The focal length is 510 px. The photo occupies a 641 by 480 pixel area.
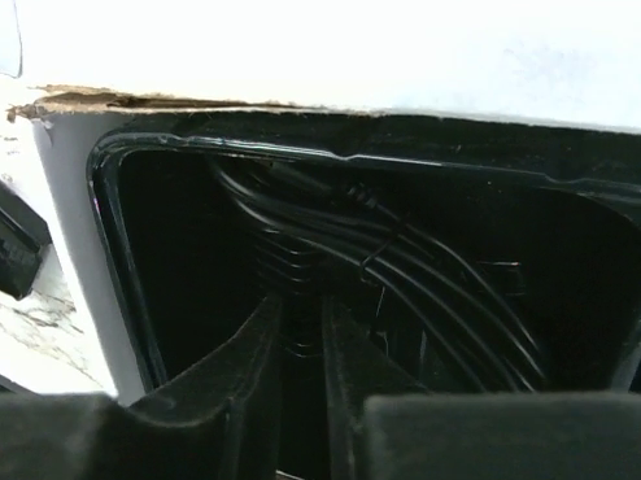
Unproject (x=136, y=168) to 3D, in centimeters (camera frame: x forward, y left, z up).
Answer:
(10.9, 3.9, 1.5)

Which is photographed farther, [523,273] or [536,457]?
[523,273]

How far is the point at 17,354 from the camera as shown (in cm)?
28.3

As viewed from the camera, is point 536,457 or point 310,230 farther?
point 310,230

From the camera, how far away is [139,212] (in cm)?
11.5

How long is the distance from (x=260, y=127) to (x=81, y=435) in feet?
0.214

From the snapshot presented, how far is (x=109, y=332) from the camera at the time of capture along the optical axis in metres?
0.132

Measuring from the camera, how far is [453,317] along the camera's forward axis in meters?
0.122

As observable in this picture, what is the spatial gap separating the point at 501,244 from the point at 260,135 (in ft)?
0.252

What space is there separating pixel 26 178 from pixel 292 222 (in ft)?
0.456

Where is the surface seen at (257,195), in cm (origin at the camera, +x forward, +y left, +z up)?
(12.2, 1.5, 1.1)

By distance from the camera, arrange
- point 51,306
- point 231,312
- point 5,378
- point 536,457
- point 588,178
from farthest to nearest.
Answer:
point 5,378 → point 51,306 → point 231,312 → point 588,178 → point 536,457

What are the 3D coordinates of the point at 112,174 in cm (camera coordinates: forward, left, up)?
(10.7, 4.4, 1.4)

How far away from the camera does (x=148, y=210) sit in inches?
4.61

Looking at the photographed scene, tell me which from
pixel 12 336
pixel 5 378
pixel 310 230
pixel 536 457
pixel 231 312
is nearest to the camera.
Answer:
pixel 536 457

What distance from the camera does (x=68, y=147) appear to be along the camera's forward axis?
10.2cm

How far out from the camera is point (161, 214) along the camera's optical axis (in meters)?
0.120

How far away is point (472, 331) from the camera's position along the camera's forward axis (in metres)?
0.122

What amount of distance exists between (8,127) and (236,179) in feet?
0.414

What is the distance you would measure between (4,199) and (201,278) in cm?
12.6

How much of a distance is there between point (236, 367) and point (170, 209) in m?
0.049

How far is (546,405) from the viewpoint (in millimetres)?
33
